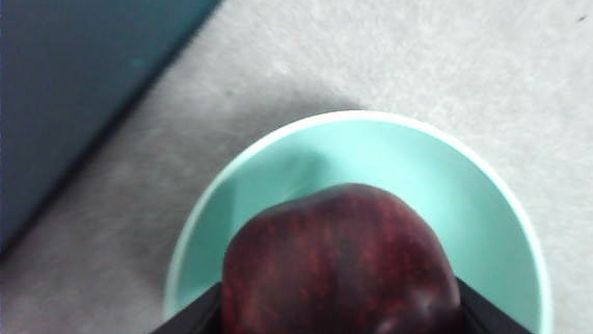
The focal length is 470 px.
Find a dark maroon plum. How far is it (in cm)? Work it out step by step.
Location: (340, 292)
Edge pixels: (222, 306), (459, 306)
Span in pixels = 459 − 222 = 237 px
True span ≈ 5.2 cm
Distance = focal length × true span ÷ span in pixels = 470 × 5.2 ÷ 237 = 10.3 cm
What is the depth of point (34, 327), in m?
0.185
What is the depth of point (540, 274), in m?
0.158
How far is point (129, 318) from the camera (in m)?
0.190
